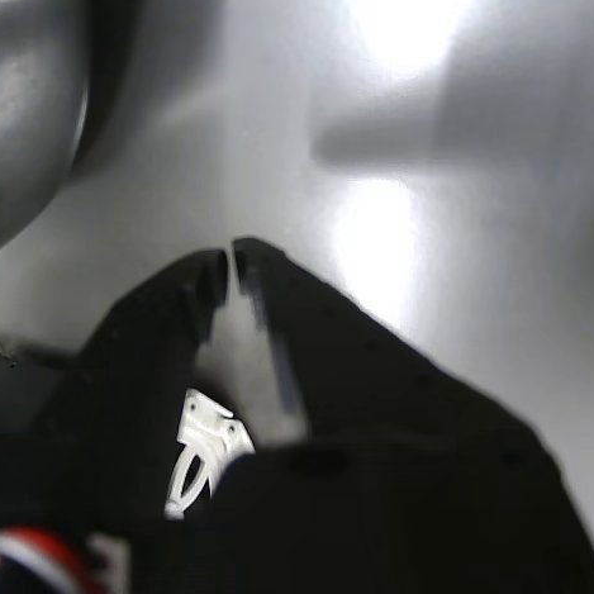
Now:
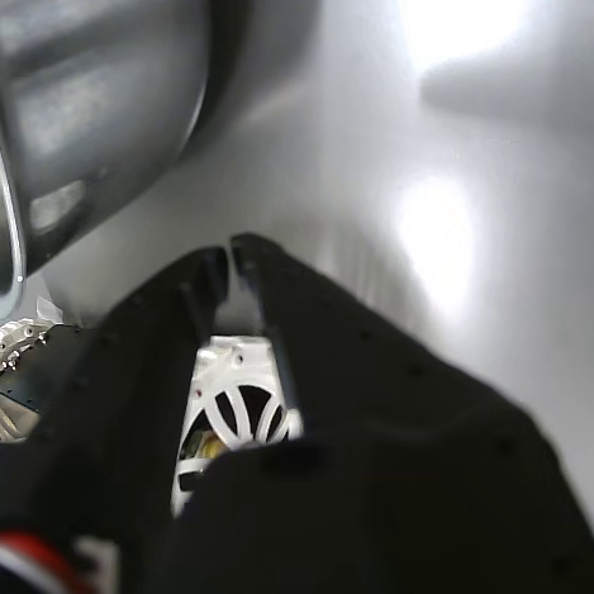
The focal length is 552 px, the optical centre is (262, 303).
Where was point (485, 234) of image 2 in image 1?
[430, 283]
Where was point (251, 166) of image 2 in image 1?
[149, 191]
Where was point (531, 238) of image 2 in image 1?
[488, 290]
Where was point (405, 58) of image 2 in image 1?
[331, 61]
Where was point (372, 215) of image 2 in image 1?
[290, 254]
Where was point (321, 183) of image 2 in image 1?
[228, 213]
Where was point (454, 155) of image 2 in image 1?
[392, 185]
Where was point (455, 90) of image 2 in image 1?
[396, 103]
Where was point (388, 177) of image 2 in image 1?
[308, 210]
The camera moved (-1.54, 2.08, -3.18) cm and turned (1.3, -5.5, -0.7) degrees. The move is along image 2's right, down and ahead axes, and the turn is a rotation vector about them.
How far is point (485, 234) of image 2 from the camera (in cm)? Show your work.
Same point in image 1: (430, 283)
Lens distortion: too large to triangulate
Depth by eye ≈ 16.6 cm
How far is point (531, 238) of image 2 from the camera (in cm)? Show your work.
Same point in image 1: (488, 290)
Lens distortion: too large to triangulate
Depth by eye ≈ 15.5 cm
